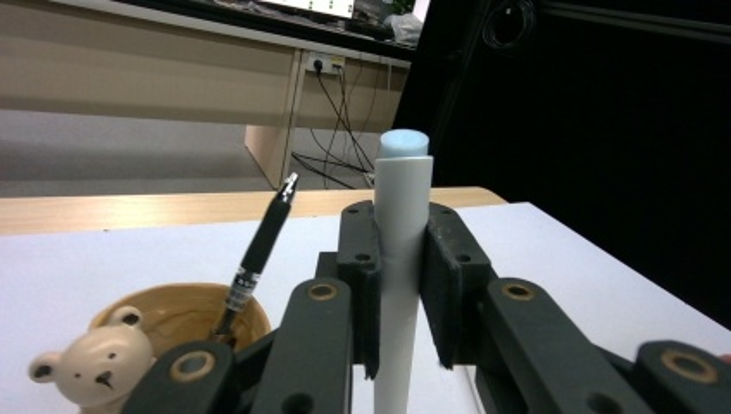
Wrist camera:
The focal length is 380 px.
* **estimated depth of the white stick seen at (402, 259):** 9.6 cm
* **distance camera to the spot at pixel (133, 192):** 157.5 cm
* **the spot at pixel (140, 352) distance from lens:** 13.4 cm
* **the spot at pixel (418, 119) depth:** 152.2 cm
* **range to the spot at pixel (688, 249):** 90.3 cm
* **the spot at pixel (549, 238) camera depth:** 54.0 cm
